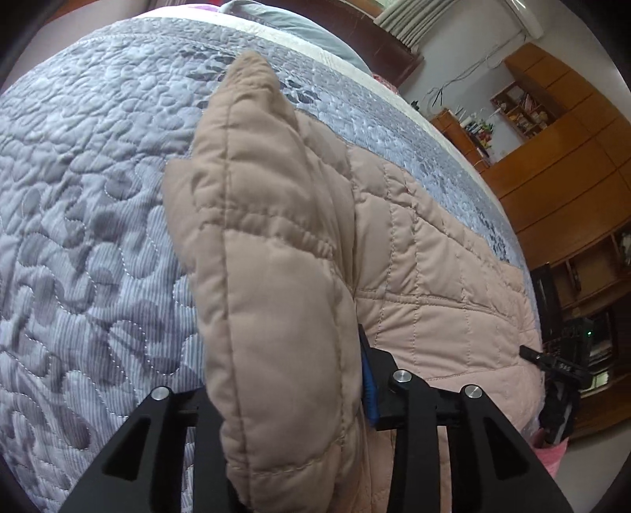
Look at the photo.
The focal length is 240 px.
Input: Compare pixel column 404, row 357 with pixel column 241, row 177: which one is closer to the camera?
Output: pixel column 241, row 177
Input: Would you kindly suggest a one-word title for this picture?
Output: Folding
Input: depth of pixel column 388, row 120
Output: 36.0 centimeters
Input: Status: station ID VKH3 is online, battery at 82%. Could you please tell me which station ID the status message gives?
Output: The station ID is VKH3.
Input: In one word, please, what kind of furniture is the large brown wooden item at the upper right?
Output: Cabinet
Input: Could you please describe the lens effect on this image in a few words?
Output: Wide-angle, fisheye-like distortion
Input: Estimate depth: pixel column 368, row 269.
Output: 13.3 centimeters
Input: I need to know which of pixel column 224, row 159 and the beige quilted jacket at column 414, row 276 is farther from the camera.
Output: the beige quilted jacket at column 414, row 276
